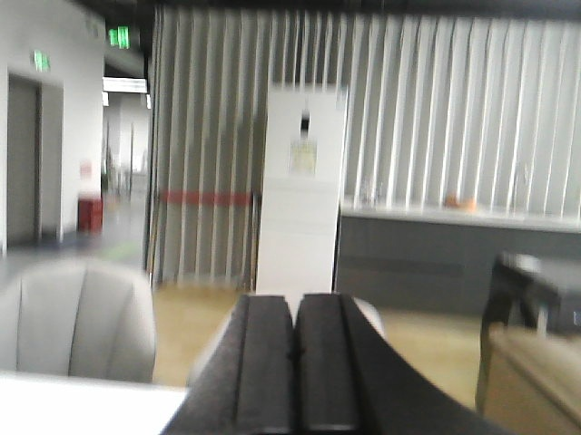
pixel <360, 75> distance from lens (centimetres): 349
front-most of pixel <318, 70>, pixel <333, 170>: pixel <333, 170>
pixel <285, 381> → pixel <333, 170> length (centimetres): 296
pixel <68, 340> distance to camera (centimetres): 120
additional distance pixel <536, 343> beyond pixel <285, 381> (centimetres): 139
pixel <62, 382> distance from pixel <318, 70> (centimetres): 308
